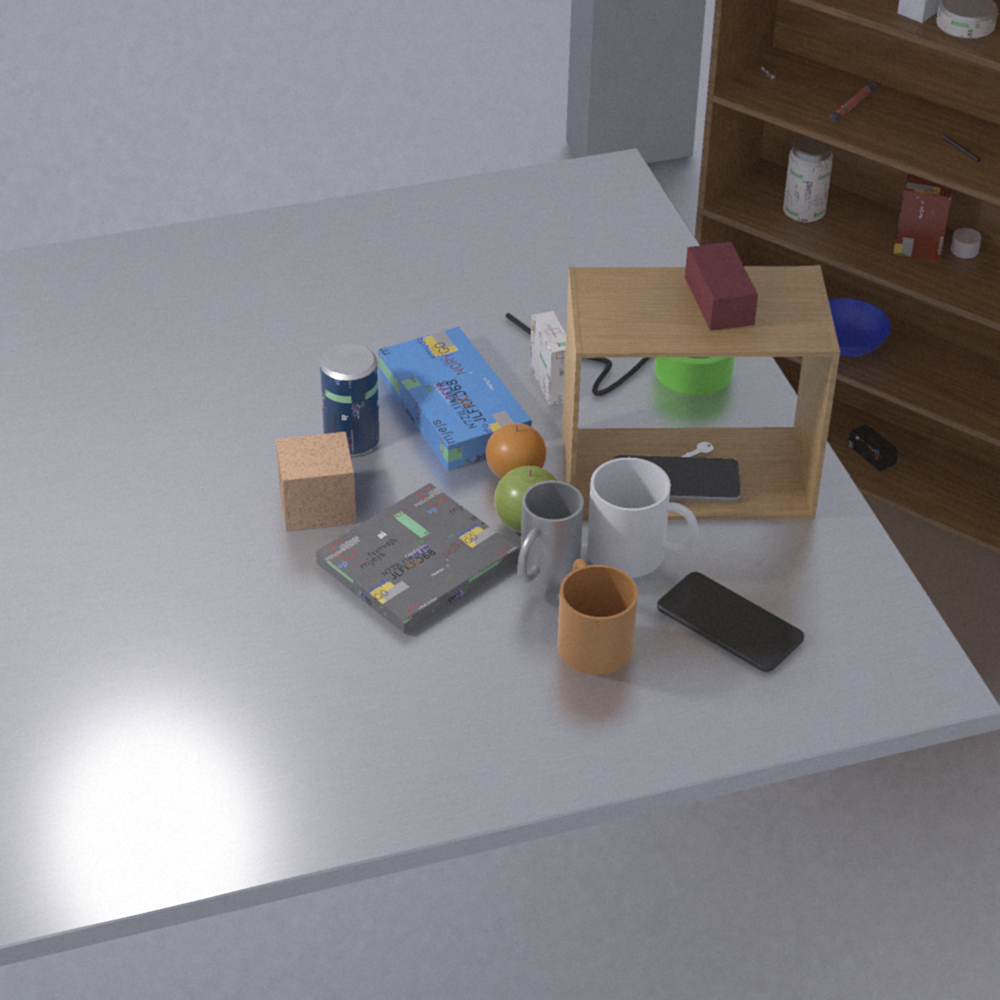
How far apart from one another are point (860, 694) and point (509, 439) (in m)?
0.501

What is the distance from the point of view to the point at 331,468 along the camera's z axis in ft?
7.970

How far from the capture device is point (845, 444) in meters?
3.828

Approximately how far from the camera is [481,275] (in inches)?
111.60

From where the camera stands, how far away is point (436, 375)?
2.616 m

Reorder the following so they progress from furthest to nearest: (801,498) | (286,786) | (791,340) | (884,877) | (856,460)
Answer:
(856,460), (884,877), (801,498), (791,340), (286,786)

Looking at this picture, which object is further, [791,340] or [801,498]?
[801,498]

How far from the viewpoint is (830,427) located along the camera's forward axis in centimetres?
386.2

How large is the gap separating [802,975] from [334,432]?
41.71 inches

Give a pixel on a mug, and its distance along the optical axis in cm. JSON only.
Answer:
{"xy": [632, 517], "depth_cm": 235.6}

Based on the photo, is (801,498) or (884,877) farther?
(884,877)

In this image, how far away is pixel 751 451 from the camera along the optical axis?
2571 mm

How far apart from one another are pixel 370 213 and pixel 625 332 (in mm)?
692

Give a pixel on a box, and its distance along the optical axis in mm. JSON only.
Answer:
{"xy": [449, 394], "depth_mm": 2590}

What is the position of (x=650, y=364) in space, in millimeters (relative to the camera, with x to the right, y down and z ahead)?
(186, -168, 2701)

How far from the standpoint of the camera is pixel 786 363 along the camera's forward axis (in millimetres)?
3945

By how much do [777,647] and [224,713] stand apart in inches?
23.18

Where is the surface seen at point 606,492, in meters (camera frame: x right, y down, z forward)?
(0.119, -0.008, 2.434)

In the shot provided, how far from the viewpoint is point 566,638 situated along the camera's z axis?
2.293 meters
